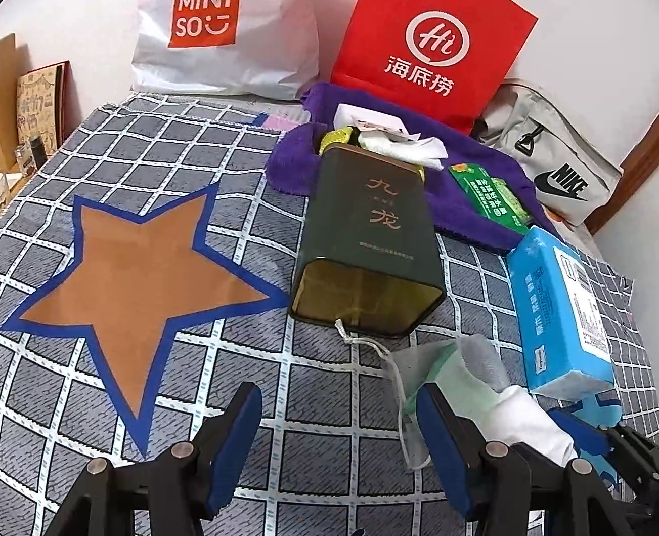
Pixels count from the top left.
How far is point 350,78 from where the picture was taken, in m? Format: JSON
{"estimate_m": 0.380}
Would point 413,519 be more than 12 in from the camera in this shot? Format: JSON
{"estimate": false}
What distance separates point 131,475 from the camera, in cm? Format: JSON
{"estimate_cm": 5.8}
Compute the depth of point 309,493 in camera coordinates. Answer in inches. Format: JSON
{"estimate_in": 5.0}
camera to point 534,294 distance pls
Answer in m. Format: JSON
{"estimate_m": 0.238}
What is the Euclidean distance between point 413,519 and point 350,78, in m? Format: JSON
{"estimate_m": 0.482}
